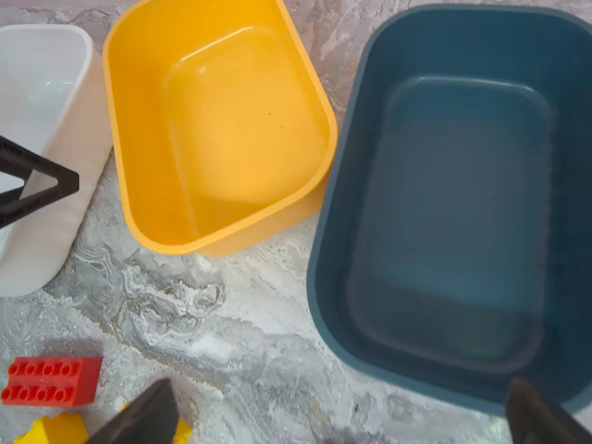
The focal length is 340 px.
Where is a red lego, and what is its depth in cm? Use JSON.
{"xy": [47, 381], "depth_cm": 25.8}
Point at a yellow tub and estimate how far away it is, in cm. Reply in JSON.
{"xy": [221, 111], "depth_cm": 33.2}
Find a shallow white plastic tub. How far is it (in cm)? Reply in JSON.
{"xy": [27, 88], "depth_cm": 38.5}
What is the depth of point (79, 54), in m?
0.340
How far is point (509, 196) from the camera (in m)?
0.257
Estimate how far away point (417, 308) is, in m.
0.243
